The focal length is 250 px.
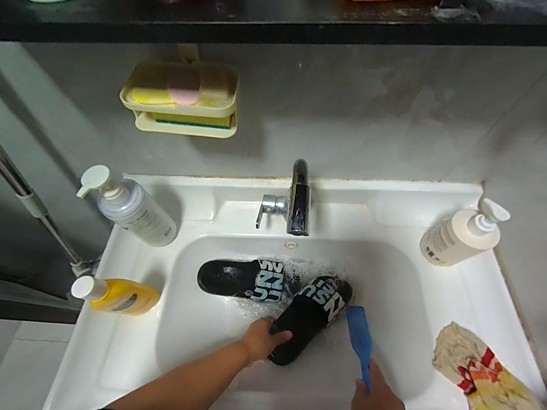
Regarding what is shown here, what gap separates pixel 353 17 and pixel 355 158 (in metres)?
0.34

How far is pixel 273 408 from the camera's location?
0.43m

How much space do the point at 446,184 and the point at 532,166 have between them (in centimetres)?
13.5

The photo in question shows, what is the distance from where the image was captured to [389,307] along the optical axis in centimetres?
54.6

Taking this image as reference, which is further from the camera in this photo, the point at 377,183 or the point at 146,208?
the point at 377,183

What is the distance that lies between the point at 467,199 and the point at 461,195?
12mm

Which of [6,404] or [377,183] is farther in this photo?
[6,404]

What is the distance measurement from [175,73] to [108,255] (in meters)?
0.42

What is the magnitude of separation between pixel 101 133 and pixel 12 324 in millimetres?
1573

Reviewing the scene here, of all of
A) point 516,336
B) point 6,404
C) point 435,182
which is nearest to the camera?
point 516,336

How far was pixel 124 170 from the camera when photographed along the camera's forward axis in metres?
0.59

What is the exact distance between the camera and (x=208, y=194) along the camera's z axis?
0.59m

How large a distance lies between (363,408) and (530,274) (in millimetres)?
385

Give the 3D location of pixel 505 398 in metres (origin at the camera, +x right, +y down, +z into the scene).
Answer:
(0.364, 0.303, 0.388)

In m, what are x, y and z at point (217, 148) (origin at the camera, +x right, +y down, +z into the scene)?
(-0.112, -0.113, 0.493)

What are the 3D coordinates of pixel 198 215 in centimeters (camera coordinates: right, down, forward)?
(-18.4, 2.5, 60.3)

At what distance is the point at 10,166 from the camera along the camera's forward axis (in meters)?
0.46

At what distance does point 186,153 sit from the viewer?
0.53 meters

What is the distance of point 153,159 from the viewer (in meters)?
0.54

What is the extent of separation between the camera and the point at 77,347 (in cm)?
45.5

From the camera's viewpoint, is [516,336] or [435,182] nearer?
[516,336]

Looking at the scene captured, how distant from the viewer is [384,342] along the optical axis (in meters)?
0.53

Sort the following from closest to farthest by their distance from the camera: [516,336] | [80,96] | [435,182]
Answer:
[80,96], [516,336], [435,182]
